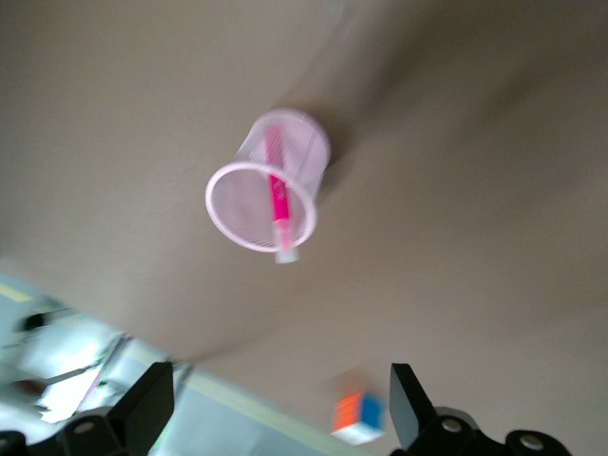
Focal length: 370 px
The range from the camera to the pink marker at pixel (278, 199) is 12.1 in.
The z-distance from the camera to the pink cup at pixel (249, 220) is 13.1 in.
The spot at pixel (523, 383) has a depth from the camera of 21.7 in.
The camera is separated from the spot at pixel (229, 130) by 14.0 in.
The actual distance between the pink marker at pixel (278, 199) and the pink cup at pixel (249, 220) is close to 1.6 in.
